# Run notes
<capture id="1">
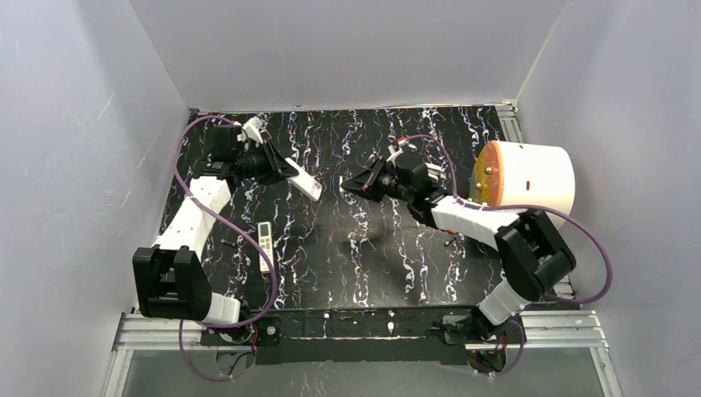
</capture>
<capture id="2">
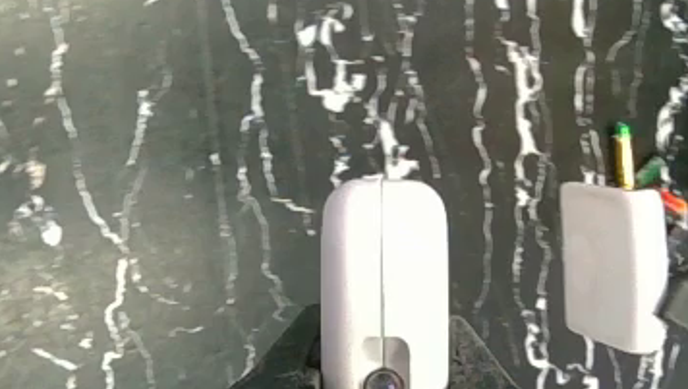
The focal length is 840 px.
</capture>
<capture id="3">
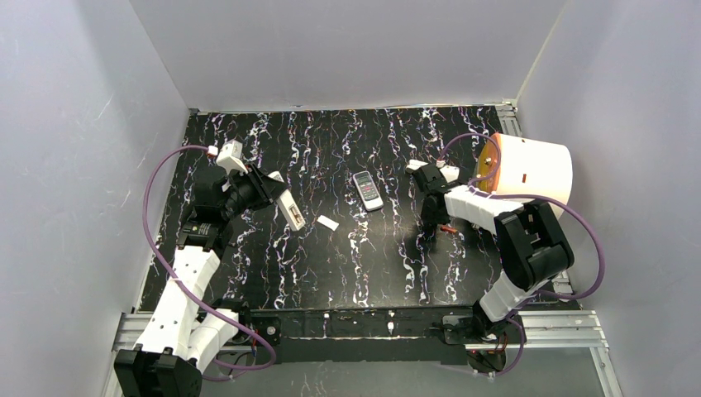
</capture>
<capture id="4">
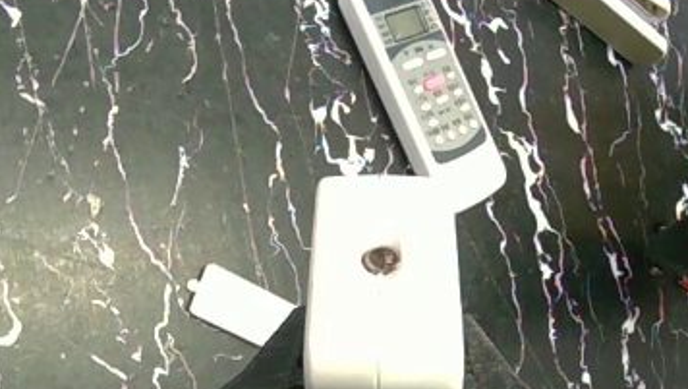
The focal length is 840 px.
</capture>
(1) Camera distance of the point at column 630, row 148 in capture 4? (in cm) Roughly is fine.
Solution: 57 centimetres
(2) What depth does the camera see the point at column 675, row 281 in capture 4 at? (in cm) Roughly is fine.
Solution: 56 centimetres
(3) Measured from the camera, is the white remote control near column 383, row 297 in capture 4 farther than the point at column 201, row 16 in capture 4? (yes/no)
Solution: no
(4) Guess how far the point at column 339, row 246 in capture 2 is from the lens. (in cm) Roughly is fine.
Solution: 11 centimetres
